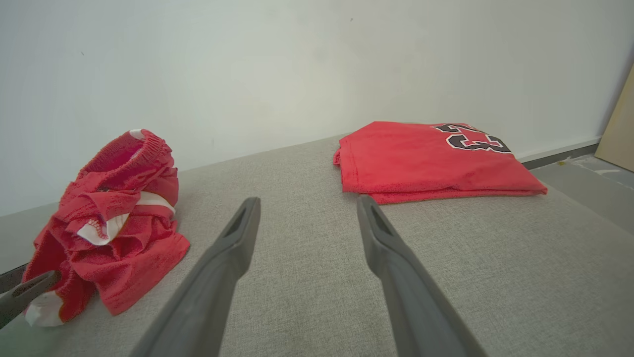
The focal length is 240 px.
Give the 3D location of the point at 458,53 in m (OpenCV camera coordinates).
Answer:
(0.371, -0.378, 0.627)

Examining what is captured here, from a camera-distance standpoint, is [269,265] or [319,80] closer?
[269,265]

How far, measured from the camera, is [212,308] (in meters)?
0.06

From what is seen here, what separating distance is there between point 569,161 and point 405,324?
1.26 metres

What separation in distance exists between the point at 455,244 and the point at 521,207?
98 millimetres

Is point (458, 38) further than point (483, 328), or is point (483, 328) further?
point (458, 38)

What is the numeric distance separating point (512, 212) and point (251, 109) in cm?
55.7

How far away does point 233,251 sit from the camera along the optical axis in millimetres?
82

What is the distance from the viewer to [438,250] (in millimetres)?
222

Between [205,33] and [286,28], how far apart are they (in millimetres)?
173

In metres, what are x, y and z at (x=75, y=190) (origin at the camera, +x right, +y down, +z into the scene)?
(-0.227, -0.007, 0.218)

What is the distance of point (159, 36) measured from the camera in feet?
1.61

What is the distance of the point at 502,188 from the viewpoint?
262 mm

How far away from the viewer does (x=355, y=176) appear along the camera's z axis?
27.9cm

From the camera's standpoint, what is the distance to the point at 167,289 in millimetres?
223

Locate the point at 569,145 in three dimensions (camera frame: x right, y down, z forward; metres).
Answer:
(0.948, -0.196, 0.873)

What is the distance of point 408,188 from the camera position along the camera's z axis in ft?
0.88

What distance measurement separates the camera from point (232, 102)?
22.90 inches

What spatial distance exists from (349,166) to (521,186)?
18.8 cm

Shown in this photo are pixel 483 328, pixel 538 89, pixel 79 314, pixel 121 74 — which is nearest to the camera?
pixel 483 328

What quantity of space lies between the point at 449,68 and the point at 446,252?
0.62 metres

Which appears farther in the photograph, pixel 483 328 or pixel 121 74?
pixel 121 74

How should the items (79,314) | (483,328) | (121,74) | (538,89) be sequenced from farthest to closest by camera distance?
(538,89) → (121,74) → (79,314) → (483,328)
